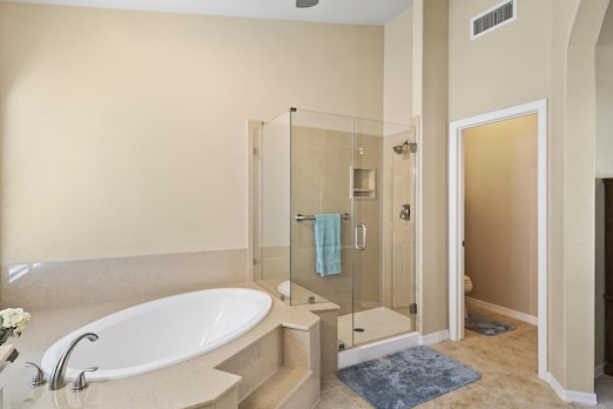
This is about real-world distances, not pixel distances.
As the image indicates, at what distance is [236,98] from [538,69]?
236 cm

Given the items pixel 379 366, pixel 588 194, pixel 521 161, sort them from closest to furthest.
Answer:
pixel 588 194 < pixel 379 366 < pixel 521 161

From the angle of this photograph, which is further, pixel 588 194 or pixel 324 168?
pixel 324 168

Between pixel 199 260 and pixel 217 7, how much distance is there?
2.13 meters

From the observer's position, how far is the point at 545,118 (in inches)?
94.3

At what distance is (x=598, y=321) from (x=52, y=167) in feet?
13.6

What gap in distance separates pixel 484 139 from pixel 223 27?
3.05 metres

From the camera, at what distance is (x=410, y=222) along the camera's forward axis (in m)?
3.18

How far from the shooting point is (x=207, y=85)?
9.92 ft

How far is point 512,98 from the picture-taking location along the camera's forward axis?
262cm

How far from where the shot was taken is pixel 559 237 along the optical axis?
7.42 ft

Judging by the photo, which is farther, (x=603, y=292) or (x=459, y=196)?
(x=459, y=196)

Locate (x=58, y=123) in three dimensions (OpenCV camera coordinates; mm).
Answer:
(-1834, -593, 2597)

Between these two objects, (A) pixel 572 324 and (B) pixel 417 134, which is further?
(B) pixel 417 134

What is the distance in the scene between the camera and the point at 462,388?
7.63ft

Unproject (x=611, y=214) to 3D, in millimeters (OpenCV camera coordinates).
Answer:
(2145, 71, 2428)

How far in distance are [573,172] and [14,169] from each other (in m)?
3.76

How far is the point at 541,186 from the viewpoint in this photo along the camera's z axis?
2.45 m

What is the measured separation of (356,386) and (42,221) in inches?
99.6

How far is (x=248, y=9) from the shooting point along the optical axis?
9.86ft

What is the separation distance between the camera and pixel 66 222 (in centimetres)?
262

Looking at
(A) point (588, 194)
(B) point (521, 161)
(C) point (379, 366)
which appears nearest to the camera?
(A) point (588, 194)

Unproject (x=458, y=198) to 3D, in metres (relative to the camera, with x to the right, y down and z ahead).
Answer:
(1.36, -0.06, 3.09)
